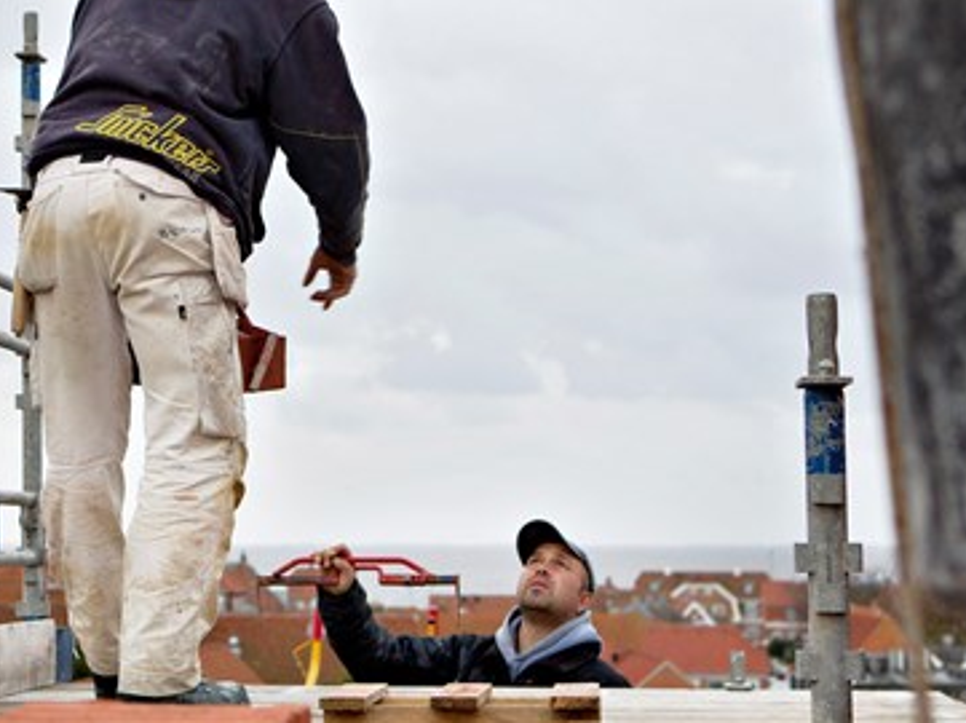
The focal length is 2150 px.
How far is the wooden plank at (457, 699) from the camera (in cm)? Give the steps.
Edge pixels: (430, 697), (489, 697)
True span ≈ 11.7 cm
Span in the image = 489 - 430 = 59 px
Distance from the camera = focal length × true span / span in the image = 2150 × 11.7 / 59 = 426.4 cm
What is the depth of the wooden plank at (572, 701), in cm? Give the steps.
Edge pixels: (549, 701), (601, 701)
True span ≈ 10.0 cm
Span in the image = 601 - 549 = 52 px
Distance from the camera = focal length × true span / span in the image = 2150 × 10.0 / 52 = 413.5 cm
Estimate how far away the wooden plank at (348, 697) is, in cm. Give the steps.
Edge pixels: (318, 698), (383, 698)
True span ≈ 13.4 cm
Span in the image = 383 - 318 = 65 px
Distance from the camera = focal length × true span / span in the image = 2150 × 13.4 / 65 = 443.2 cm
